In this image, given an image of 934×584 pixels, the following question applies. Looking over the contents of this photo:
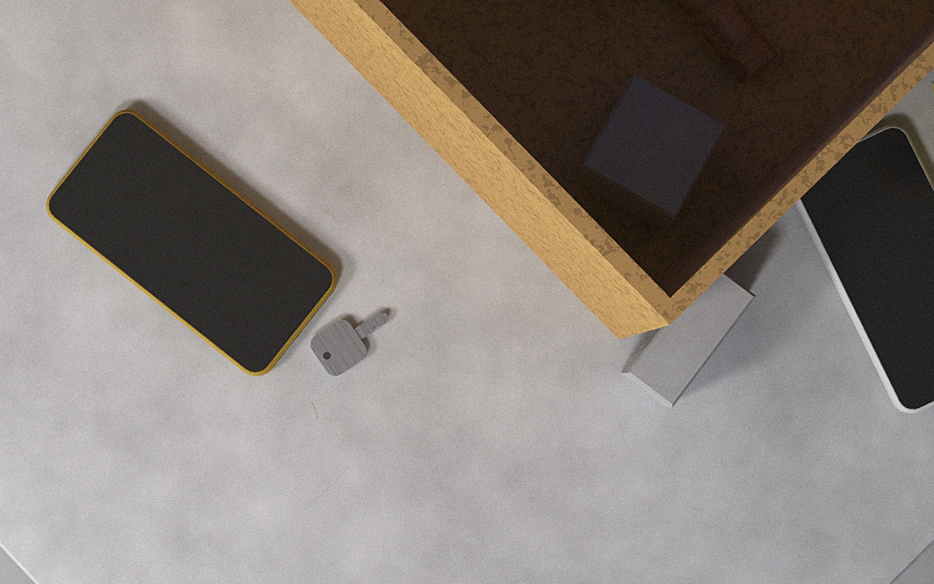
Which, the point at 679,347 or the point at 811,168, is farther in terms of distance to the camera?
the point at 679,347

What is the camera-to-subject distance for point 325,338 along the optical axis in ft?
2.666

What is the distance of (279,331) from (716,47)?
269 mm

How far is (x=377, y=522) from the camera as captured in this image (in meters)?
0.811

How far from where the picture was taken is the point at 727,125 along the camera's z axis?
818 millimetres

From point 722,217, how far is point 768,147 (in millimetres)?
44

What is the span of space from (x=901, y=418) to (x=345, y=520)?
0.965ft

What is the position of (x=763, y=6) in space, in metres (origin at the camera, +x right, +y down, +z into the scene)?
(0.156, -0.150, 0.821)

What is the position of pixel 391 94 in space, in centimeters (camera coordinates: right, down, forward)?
(-3.7, -9.8, 77.4)

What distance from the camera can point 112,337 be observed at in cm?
81.7

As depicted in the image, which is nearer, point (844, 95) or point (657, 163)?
point (657, 163)

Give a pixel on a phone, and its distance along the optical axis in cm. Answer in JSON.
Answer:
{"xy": [882, 256], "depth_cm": 80.8}

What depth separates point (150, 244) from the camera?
812 mm

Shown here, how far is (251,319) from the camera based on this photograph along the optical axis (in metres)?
0.809

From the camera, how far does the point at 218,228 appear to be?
0.812m

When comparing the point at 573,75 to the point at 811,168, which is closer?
the point at 811,168

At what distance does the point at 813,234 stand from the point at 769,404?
9.1 centimetres

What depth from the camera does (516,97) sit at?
82.0 centimetres

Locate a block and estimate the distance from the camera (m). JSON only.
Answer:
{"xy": [650, 152], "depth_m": 0.764}
